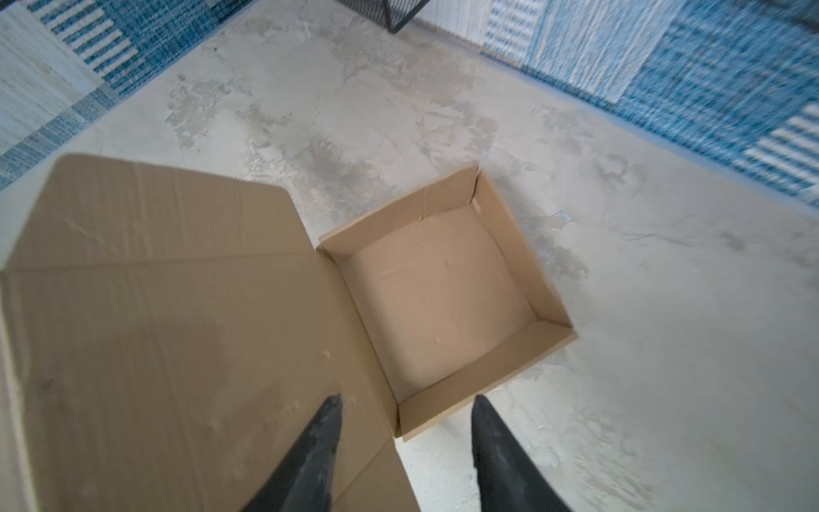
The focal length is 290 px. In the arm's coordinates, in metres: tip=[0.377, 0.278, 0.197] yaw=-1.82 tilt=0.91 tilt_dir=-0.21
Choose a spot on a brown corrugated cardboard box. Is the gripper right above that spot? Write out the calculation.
Brown corrugated cardboard box: at (186, 329)
Where the gripper would land: (413, 404)
Error right in the image ~ -0.101 m
Error up in the image ~ 0.032 m
Image right, in the arm's axes = (cos(yaw), sin(yaw)) = (cos(-1.82), sin(-1.82)) = (-0.247, -0.969)
Image up, in the arm's axes = (-sin(yaw), cos(yaw)) = (0.969, -0.247)
Move = error right * image right + error up * image up = -0.101 * (-0.247, -0.969) + 0.032 * (0.969, -0.247) = (0.056, 0.090) m
New position = tip + move = (0.377, 0.278) + (0.056, 0.090) = (0.433, 0.368) m
Length of the move = sqrt(0.056**2 + 0.090**2) = 0.106 m
Lined up (within 0.02 m)? 0.106 >= 0.02, so no
